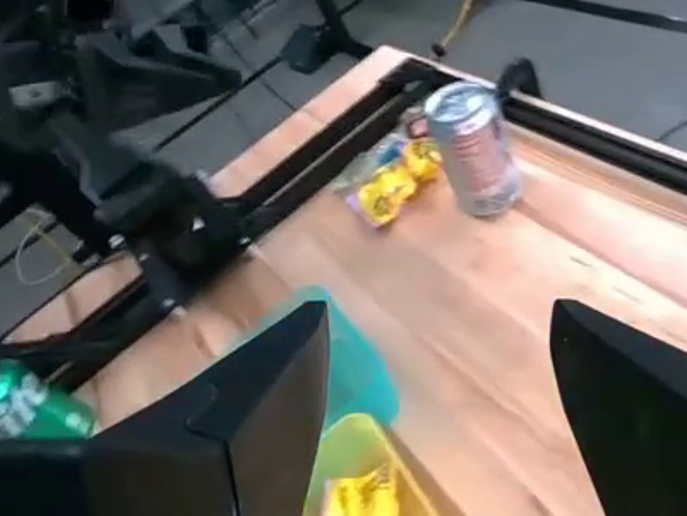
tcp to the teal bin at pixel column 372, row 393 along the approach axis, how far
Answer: about 25.3 cm
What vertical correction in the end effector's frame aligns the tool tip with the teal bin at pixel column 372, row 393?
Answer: down 20.8 cm
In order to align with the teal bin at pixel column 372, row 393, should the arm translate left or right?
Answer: left
